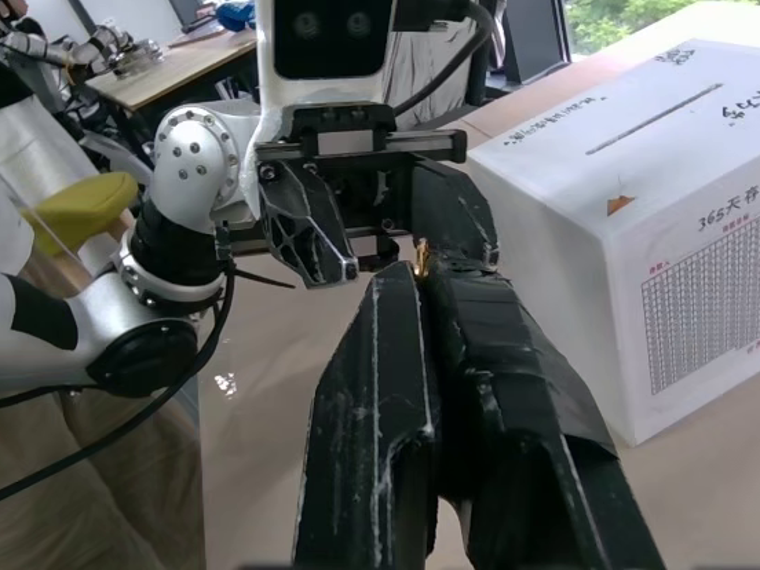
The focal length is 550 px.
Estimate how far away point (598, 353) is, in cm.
28.3
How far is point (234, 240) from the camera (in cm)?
20.9
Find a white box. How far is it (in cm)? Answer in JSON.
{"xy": [671, 295], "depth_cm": 25.1}
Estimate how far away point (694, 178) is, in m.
0.239
